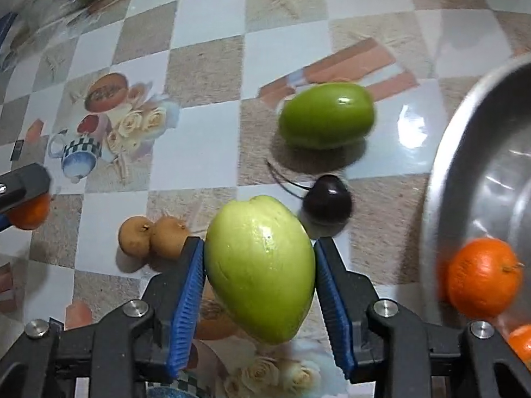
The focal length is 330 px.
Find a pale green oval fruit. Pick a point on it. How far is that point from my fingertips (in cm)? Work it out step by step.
Where the fingertips would meet: pixel (258, 253), depth ≈ 12.9 cm
Pale green oval fruit: pixel (258, 256), depth ≈ 10.1 cm
Forward = object depth - fingertip depth = 10.1 - 12.9 = -2.8 cm
Right of the fingertips ≈ 0.0 cm
Down from the fingertips ≈ -0.7 cm
Distance = √(forward² + right² + down²) = √((-2.8)² + 0.0² + (-0.7)²) = 2.9 cm
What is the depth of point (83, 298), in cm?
20.9
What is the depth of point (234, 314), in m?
0.10
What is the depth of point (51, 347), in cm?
5.9
